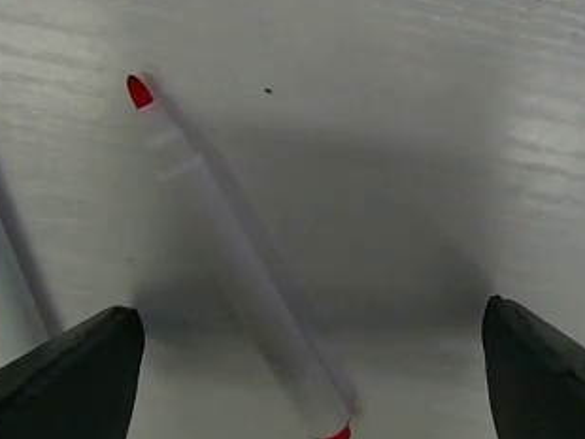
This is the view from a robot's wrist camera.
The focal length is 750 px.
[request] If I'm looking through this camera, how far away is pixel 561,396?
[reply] 0.098 meters.
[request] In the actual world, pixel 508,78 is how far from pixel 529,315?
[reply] 0.043 meters.
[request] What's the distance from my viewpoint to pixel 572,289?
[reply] 0.147 meters.
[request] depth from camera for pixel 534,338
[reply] 0.119 meters.
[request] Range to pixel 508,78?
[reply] 0.129 meters.
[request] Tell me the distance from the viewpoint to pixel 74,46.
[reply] 0.130 meters.
